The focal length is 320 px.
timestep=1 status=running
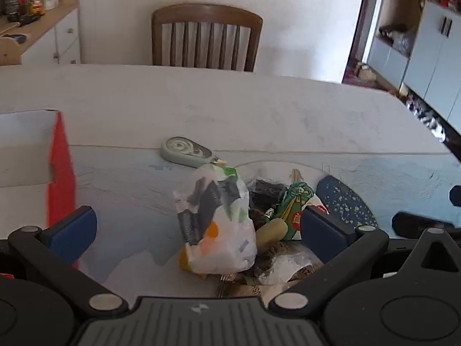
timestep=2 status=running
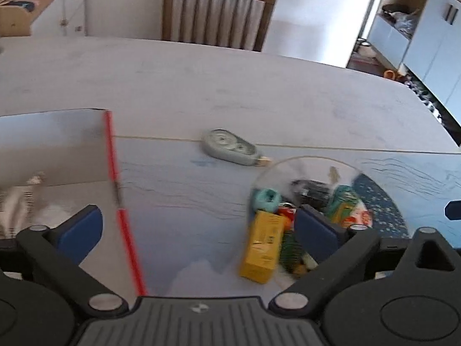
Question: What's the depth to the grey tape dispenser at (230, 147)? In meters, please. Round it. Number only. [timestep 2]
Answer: 0.43

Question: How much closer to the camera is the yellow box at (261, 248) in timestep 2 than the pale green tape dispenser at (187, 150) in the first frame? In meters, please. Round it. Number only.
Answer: 0.15

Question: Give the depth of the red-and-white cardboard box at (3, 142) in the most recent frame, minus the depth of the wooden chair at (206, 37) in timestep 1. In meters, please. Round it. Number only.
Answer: -0.98

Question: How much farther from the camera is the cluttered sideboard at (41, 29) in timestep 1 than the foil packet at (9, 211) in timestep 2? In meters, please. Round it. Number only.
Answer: 0.60

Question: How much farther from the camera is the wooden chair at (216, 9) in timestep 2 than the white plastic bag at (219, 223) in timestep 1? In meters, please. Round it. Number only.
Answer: 0.94

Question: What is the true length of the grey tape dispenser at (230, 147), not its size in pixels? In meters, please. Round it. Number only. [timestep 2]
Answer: 0.08

